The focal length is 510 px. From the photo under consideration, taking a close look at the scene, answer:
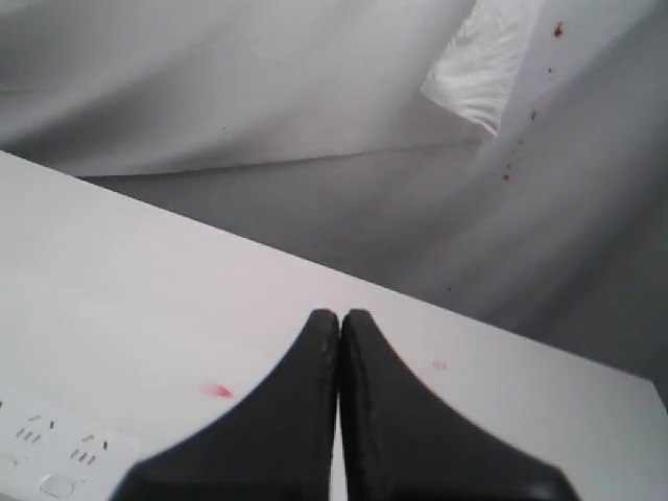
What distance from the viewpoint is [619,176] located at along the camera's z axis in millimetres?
857

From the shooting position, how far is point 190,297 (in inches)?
22.52

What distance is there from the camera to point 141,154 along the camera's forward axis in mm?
1013

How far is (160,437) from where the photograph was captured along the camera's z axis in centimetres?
40.7

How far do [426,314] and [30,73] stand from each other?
2.730ft

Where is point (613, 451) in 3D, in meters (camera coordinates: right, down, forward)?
(0.282, 0.225, 0.522)

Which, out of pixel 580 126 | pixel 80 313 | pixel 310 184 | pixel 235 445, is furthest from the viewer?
pixel 310 184

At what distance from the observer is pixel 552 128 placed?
2.756ft

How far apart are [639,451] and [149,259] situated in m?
0.573

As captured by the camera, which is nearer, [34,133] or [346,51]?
[346,51]

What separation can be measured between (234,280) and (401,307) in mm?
215

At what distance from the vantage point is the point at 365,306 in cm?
64.5

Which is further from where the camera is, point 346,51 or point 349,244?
point 349,244

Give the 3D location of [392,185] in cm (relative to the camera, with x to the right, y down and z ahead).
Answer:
(11.0, -7.8, 94.1)

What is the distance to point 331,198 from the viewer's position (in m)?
0.981

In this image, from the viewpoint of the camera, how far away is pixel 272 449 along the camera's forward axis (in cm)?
6.1

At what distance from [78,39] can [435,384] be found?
2.742 ft

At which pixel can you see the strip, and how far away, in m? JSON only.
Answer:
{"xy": [42, 444], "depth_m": 0.347}
